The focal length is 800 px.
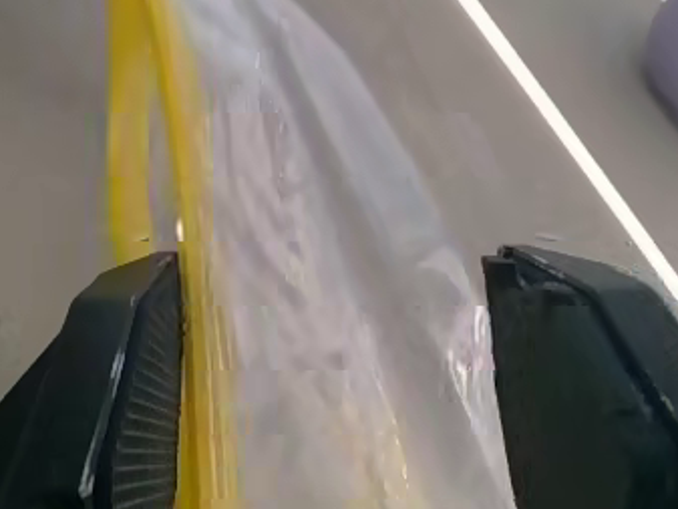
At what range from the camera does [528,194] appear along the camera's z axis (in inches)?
14.55

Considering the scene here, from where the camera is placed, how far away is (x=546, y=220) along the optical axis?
367 millimetres

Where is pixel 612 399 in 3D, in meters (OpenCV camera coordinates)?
(0.023, 0.012, 0.071)

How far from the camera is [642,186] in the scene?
0.454 meters

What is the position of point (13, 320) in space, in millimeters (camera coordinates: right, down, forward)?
(-77, 16, 182)

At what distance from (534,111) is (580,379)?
0.363m

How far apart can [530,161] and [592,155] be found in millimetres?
67

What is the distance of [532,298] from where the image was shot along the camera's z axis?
8.8 centimetres

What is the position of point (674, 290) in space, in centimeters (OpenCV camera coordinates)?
(16.7, 1.8, 41.1)

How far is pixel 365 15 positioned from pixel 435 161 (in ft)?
0.276

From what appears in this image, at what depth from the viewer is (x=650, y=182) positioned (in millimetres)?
465

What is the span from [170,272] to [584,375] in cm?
4.8

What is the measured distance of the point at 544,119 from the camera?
422mm

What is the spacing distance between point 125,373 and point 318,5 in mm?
293

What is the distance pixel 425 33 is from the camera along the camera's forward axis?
1.278 ft

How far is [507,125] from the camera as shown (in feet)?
1.289

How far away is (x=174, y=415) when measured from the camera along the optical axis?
0.088m
